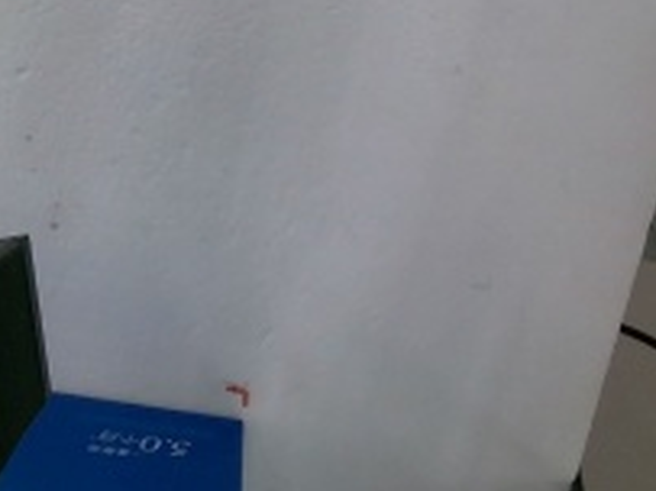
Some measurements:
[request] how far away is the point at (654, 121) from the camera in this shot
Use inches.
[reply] 10.4in.
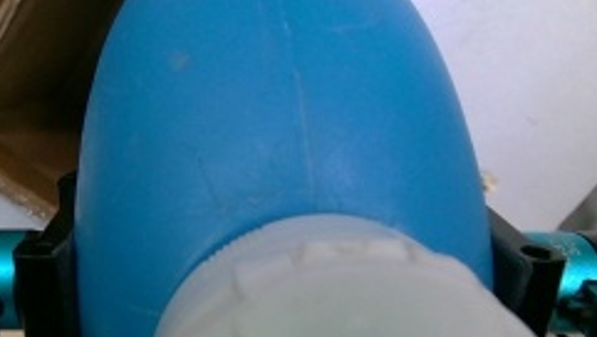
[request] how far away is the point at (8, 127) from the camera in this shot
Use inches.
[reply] 7.7in.
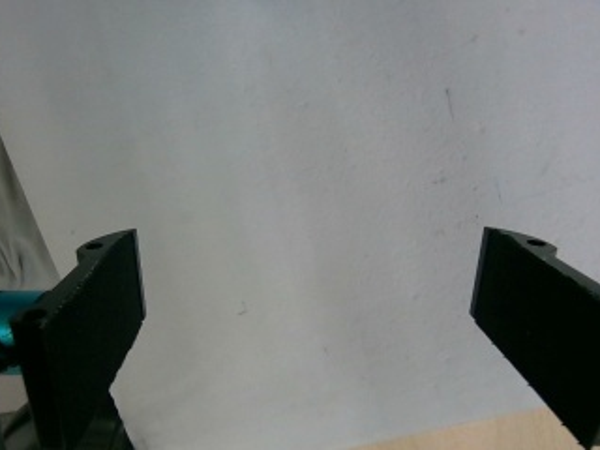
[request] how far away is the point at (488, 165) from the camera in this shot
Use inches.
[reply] 8.6in.
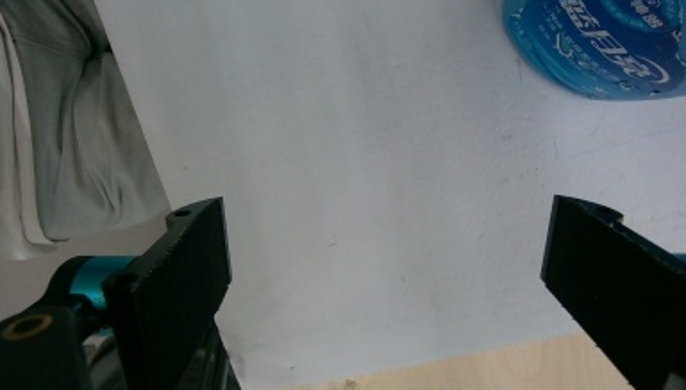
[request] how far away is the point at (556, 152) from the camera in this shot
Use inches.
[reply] 9.4in.
